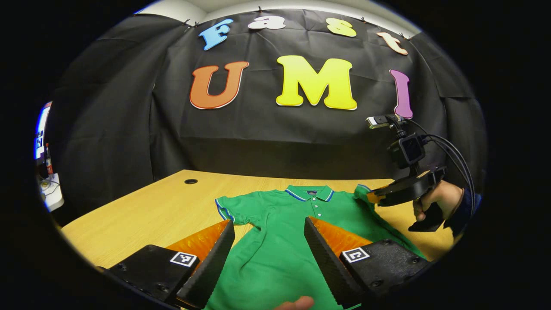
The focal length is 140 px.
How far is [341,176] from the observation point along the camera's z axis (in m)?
0.54

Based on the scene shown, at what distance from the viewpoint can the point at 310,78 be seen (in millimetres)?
471

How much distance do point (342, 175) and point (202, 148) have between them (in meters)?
0.63

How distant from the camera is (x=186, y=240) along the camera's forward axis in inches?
2.99

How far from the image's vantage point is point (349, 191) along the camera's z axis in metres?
0.42

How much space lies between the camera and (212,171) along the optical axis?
59.5 centimetres

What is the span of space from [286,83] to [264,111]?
16.4cm

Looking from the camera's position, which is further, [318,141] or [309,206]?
[318,141]

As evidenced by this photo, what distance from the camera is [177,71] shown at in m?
0.48

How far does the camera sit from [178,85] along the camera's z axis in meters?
0.50

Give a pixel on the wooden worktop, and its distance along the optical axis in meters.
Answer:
(163,202), 0.299 meters

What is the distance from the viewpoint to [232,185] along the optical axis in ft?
1.56

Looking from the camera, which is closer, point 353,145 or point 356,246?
point 356,246

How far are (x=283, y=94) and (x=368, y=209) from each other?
546mm

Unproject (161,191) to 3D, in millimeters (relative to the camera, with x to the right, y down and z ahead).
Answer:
(-398, 139, 351)

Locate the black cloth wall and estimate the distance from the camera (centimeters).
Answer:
[275,134], 52.8 centimeters

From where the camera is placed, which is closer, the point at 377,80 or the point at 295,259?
the point at 295,259

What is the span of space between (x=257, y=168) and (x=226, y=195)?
202mm

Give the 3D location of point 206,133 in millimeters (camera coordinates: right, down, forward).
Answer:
(-303, -120, 553)
